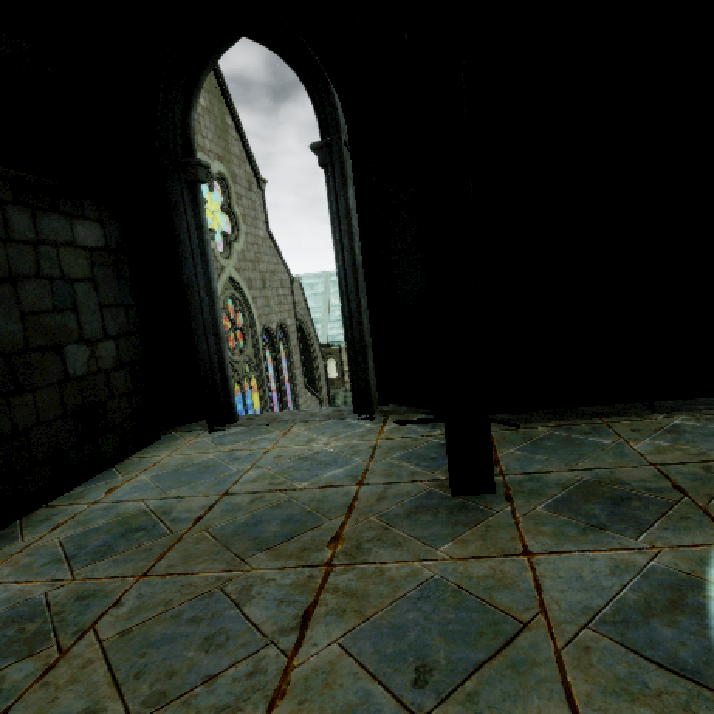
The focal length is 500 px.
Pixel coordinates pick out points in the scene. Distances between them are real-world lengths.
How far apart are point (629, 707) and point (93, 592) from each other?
2.97m

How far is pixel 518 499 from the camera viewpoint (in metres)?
3.54

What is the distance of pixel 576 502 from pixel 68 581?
3.40m

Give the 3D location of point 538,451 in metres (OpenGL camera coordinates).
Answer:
(1.69, -0.88, -4.41)

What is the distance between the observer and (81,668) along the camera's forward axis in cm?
251

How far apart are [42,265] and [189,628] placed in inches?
153

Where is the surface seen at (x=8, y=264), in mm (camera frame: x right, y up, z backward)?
(-3010, 806, -4700)

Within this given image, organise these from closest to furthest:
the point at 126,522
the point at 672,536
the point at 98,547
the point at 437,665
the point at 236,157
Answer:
the point at 437,665 → the point at 672,536 → the point at 98,547 → the point at 126,522 → the point at 236,157

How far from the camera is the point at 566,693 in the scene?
1870 millimetres

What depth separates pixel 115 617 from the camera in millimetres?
2888

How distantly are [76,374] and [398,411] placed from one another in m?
3.52

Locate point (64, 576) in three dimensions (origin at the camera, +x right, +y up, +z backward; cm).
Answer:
(-187, -144, -343)

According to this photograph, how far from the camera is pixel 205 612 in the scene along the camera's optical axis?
2.79 m

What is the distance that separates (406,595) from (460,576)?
0.33 metres

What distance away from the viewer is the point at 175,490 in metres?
4.72

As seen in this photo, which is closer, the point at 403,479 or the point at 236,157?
the point at 403,479

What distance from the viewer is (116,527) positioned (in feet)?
13.4

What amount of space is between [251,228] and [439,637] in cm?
2384

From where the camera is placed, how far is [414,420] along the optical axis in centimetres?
580

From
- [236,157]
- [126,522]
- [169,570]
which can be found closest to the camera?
[169,570]

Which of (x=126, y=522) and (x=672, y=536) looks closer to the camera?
(x=672, y=536)

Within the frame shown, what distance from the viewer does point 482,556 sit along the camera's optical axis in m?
2.89

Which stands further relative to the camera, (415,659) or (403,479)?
(403,479)
